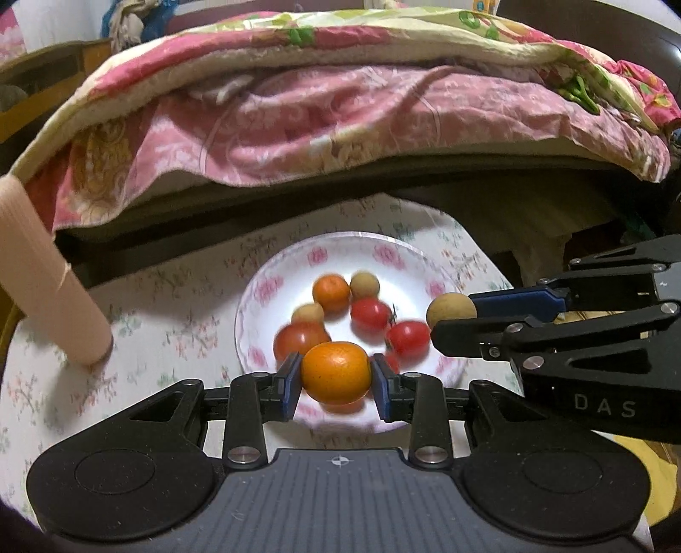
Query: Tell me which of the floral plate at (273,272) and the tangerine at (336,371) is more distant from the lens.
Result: the floral plate
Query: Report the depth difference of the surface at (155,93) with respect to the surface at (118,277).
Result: -0.071 m
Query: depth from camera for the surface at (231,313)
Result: 0.275 m
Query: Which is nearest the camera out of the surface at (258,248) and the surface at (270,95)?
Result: the surface at (270,95)
